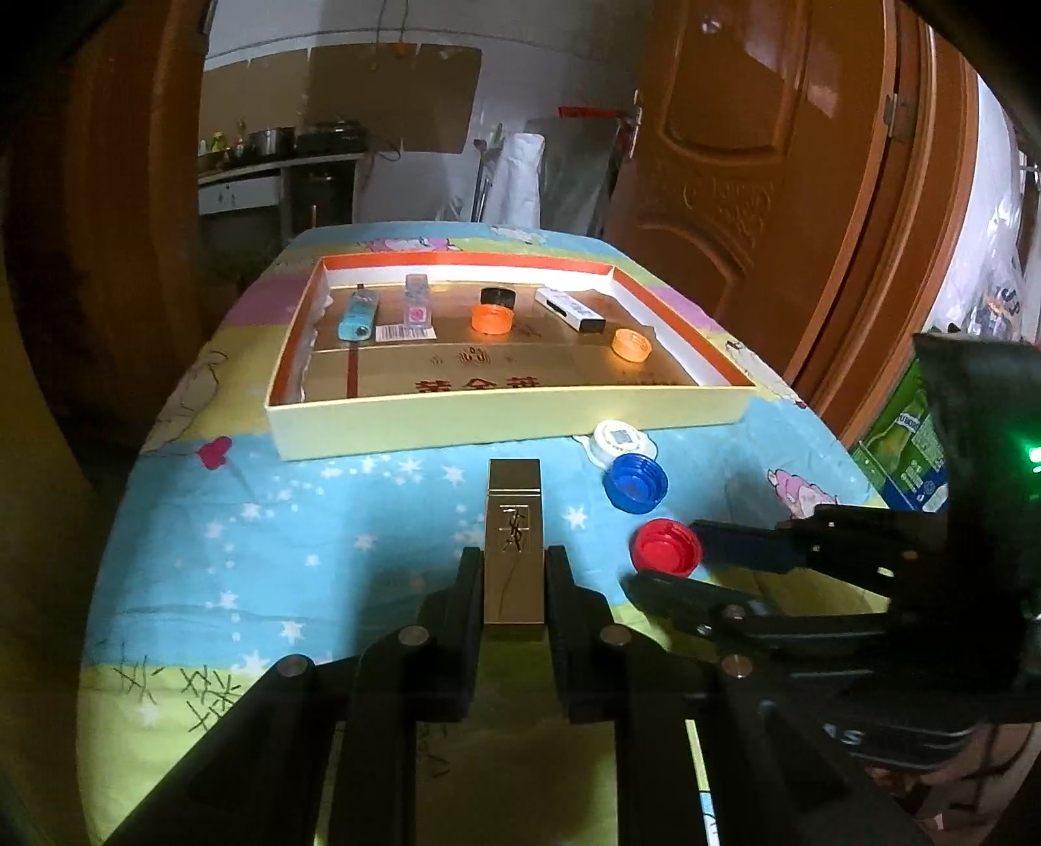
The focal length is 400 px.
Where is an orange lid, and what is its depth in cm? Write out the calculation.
Location: (489, 318)
Edge pixels: (471, 319), (513, 319)
Size in the image = 513 - 471 = 42 px
Physical size: about 3.0 cm
Depth = focal length * physical size / size in the image = 400 * 3.0 / 42 = 28.6 cm
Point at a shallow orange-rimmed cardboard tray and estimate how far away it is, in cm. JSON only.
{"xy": [352, 424], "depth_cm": 16.8}
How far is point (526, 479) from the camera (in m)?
0.132
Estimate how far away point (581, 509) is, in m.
0.183
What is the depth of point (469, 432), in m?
0.193
